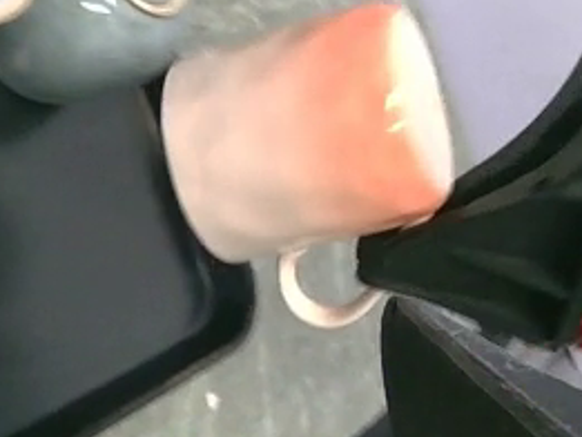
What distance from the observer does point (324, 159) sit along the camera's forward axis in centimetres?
31.2

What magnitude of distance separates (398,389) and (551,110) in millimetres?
227

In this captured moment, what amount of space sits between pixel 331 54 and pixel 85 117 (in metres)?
0.19

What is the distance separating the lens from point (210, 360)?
461mm

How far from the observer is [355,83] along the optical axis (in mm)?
306

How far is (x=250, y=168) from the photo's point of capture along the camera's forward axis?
12.63 inches

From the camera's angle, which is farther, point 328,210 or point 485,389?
point 328,210

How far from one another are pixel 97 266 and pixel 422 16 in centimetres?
50.2

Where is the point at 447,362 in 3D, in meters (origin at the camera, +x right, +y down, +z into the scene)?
(0.021, 0.020, 0.124)

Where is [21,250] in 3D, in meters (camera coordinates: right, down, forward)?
(-0.128, 0.015, 0.400)

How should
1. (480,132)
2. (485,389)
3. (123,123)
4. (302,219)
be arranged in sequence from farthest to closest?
1. (480,132)
2. (123,123)
3. (302,219)
4. (485,389)

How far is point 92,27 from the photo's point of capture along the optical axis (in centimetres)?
36.9

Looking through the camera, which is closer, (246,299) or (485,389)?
(485,389)

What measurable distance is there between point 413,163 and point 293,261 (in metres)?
0.09

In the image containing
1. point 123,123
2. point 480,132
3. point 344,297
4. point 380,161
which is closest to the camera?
point 380,161

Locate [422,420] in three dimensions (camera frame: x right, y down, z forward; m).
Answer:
(0.019, 0.030, 0.133)

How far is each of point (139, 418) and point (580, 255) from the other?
22.8cm

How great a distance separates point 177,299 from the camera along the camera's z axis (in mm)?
476

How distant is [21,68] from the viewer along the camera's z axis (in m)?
0.39

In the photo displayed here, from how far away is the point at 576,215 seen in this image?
32.3 cm

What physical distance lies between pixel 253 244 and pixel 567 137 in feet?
0.40

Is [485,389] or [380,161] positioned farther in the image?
[380,161]

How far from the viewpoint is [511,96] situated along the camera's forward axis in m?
0.85
